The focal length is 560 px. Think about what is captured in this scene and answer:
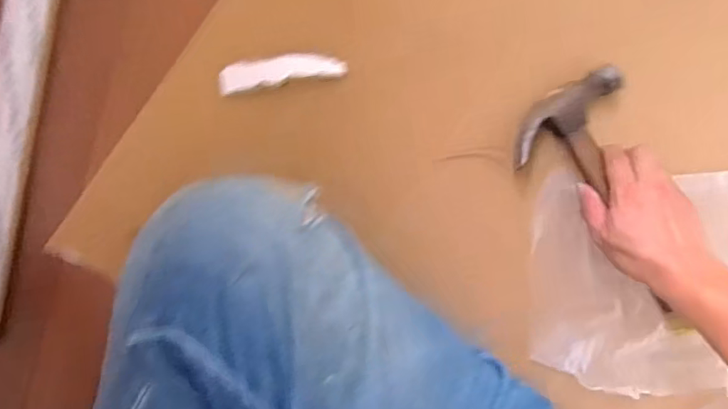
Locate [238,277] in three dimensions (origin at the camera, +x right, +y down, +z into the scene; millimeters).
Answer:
(-89, 52, 397)

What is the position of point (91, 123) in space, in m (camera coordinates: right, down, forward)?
(-0.278, -0.083, 0.571)

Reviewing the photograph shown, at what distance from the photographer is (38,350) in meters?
0.57

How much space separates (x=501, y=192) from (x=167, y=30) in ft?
1.32

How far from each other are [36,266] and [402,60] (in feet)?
1.46

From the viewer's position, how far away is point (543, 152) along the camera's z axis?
0.62 metres

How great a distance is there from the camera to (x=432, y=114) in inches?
25.68

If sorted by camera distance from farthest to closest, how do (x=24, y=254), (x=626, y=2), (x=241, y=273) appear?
(x=626, y=2) → (x=24, y=254) → (x=241, y=273)

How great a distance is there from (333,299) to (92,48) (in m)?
0.37

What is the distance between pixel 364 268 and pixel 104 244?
302 mm

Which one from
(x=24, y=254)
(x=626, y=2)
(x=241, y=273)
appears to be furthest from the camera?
(x=626, y=2)

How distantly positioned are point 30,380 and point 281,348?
335mm

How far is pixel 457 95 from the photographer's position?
64.9cm

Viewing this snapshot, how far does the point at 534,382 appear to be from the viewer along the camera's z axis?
63.1 centimetres

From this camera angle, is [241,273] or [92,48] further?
[92,48]

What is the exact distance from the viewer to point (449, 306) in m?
0.64

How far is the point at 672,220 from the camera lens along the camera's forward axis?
0.53 metres

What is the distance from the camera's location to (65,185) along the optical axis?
22.17 inches

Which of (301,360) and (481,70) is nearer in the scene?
(301,360)

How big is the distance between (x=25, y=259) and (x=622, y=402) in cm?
66.3

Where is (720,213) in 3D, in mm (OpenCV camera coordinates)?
(425, 11, 667)

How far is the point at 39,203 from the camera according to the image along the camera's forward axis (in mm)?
556
